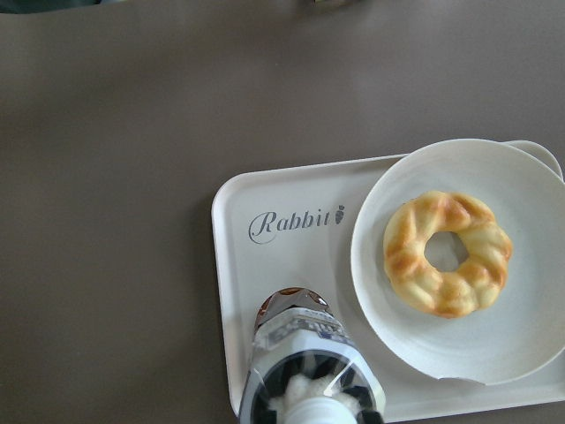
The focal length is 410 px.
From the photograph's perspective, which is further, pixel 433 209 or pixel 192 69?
pixel 192 69

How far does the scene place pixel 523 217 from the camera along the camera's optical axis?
1.170 feet

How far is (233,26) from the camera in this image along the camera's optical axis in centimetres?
38.8

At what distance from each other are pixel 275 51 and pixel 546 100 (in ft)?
0.834

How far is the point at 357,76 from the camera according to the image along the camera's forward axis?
1.248 ft

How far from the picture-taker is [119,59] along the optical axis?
38.6 centimetres

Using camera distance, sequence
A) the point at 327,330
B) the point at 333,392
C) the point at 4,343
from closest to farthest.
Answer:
the point at 333,392
the point at 327,330
the point at 4,343

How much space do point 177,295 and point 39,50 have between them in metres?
0.268

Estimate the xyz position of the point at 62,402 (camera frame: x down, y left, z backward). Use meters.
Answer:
(0.167, 0.193, -0.354)

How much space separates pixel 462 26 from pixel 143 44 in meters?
0.302

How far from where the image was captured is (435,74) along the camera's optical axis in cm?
37.9

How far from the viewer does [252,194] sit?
369 millimetres

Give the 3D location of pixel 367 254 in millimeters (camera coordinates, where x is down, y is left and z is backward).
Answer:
(38, -73, -355)

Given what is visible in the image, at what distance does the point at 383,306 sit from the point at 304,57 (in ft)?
0.781

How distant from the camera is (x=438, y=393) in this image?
0.348 meters

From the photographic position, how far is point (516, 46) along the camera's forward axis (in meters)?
0.381

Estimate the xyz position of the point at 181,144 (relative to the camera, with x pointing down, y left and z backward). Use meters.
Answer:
(-0.061, 0.094, -0.376)

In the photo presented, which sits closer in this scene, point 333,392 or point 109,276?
point 333,392

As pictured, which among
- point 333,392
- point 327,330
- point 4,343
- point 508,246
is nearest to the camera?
point 333,392

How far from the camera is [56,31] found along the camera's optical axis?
390 mm

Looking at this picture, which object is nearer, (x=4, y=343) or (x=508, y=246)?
(x=508, y=246)

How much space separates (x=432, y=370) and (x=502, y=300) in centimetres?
8.9

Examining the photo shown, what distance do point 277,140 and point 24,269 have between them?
25.7 centimetres
